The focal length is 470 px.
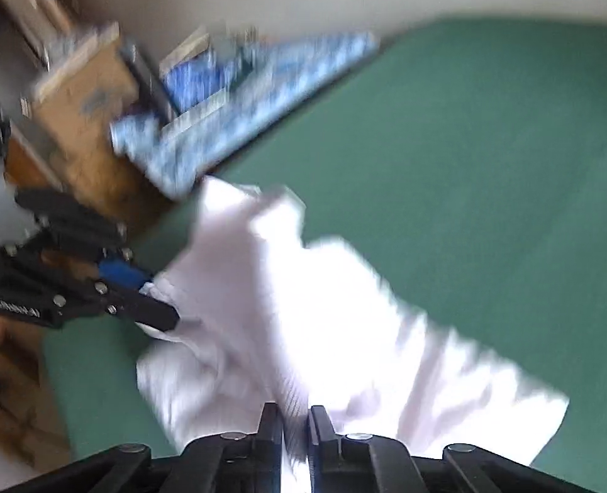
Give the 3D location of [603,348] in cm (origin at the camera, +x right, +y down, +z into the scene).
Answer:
(17.5, 5.4, 22.7)

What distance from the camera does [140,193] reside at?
1506mm

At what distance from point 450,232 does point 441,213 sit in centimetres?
2.5

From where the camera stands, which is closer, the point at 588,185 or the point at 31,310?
the point at 31,310

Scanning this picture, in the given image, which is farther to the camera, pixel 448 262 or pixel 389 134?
pixel 389 134

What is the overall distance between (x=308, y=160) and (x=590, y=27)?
44.1cm

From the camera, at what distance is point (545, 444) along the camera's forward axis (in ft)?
0.68

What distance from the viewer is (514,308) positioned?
27.7 cm

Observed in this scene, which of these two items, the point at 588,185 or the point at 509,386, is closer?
the point at 509,386

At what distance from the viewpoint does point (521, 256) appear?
0.30 metres

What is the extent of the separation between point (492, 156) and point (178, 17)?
4.622 feet

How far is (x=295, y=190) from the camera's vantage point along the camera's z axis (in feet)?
1.64

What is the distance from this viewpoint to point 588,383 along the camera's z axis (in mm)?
218

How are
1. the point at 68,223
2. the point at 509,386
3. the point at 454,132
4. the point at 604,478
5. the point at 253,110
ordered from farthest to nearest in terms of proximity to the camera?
1. the point at 253,110
2. the point at 454,132
3. the point at 68,223
4. the point at 509,386
5. the point at 604,478

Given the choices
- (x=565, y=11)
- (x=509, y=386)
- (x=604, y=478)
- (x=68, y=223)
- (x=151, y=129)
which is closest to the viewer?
(x=604, y=478)

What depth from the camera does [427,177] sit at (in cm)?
41.5

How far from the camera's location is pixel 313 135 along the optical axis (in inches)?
22.86

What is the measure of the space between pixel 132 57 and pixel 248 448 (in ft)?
3.22

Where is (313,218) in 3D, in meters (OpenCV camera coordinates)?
(0.010, -0.027, 0.446)

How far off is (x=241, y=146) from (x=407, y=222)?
446mm

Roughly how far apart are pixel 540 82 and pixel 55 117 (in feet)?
4.53

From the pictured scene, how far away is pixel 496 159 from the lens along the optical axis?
1.279 feet

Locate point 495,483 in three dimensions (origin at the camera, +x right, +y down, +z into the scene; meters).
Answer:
(0.035, 0.042, 0.072)
